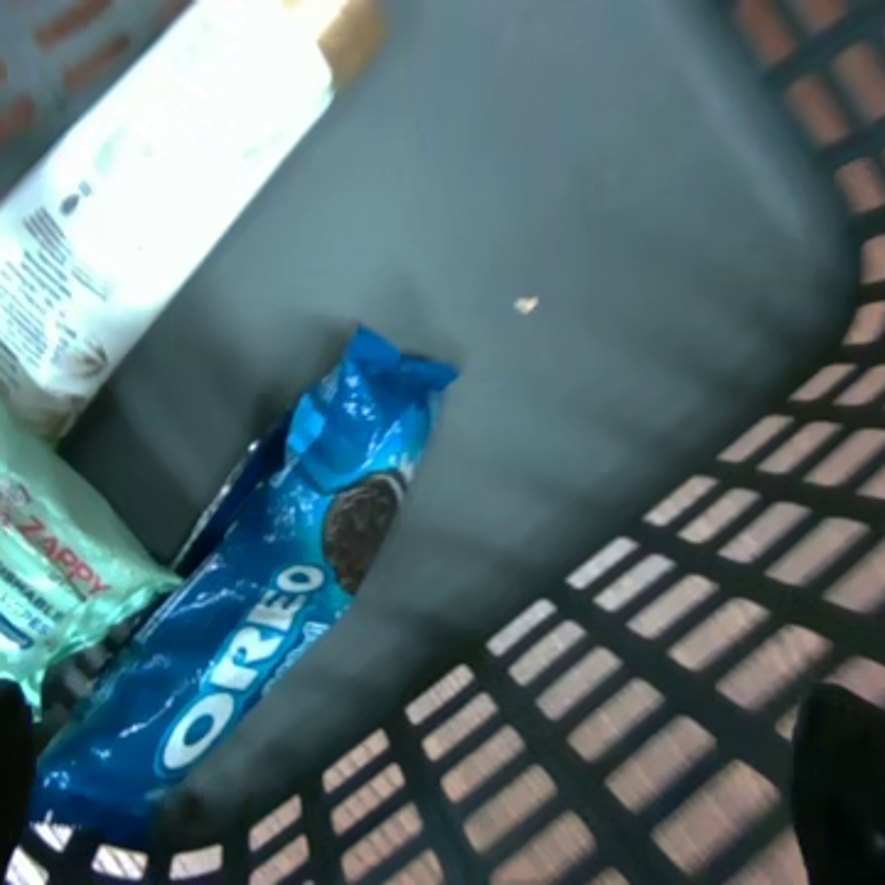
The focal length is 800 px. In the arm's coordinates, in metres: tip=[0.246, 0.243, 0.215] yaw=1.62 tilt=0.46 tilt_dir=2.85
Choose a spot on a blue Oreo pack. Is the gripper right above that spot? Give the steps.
Blue Oreo pack: at (261, 601)
Where the gripper would land: (317, 536)
Offset right in the picture: about -0.017 m
Offset up in the picture: about -0.021 m
Picture right, in the arm's axes = (cos(yaw), sin(yaw)) = (cos(1.62), sin(1.62)) = (-0.049, 0.999)
Picture up, in the arm's axes = (-sin(yaw), cos(yaw)) = (-0.999, -0.049)
Move = offset right * picture right + offset up * picture up = -0.017 * (-0.049, 0.999) + (-0.021) * (-0.999, -0.049) = (0.022, -0.016) m
Target = tip + move = (0.246, 0.243) + (0.022, -0.016) = (0.268, 0.227) m
Distance to move = sqrt(0.022^2 + (-0.016)^2) = 0.027 m
Lined up (within 0.02 m)? 0.027 >= 0.02, so no
